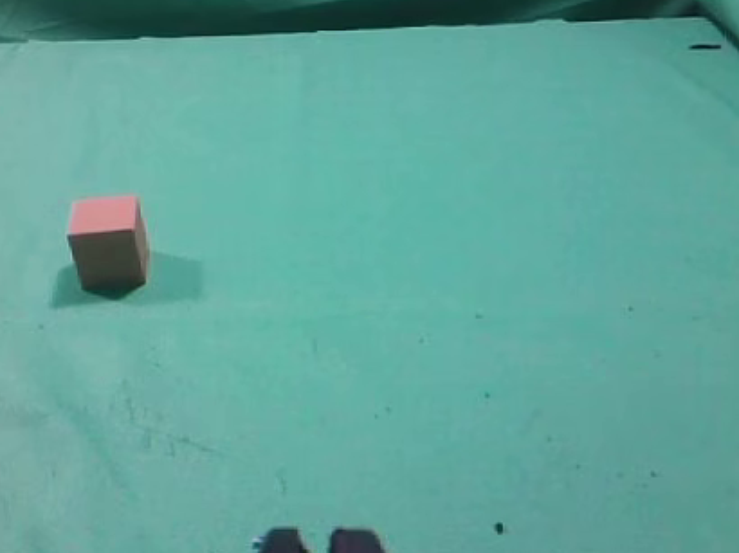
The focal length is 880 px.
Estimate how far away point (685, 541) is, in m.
0.276
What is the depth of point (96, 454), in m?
0.324
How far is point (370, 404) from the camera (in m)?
0.336
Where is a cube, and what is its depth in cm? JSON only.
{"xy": [107, 227], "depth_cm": 39.4}
